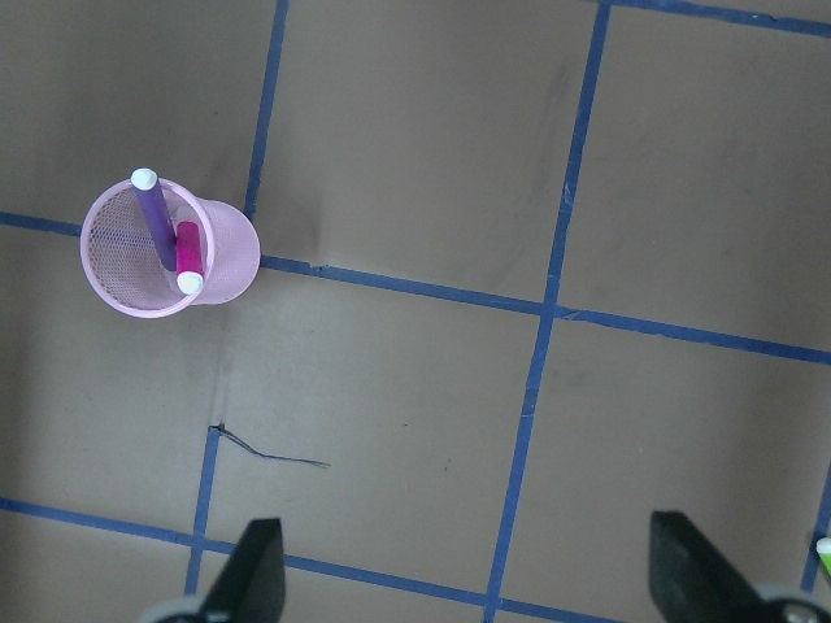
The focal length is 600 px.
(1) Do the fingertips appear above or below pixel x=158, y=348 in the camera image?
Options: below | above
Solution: below
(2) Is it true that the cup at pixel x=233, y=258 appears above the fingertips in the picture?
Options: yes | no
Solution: yes
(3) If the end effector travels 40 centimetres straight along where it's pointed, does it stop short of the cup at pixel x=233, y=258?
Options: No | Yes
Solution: No
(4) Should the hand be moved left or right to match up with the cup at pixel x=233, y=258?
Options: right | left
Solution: left
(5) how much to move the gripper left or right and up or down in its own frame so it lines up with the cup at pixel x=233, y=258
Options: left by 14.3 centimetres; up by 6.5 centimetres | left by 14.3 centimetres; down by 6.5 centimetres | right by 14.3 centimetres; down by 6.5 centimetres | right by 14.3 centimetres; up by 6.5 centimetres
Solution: left by 14.3 centimetres; up by 6.5 centimetres
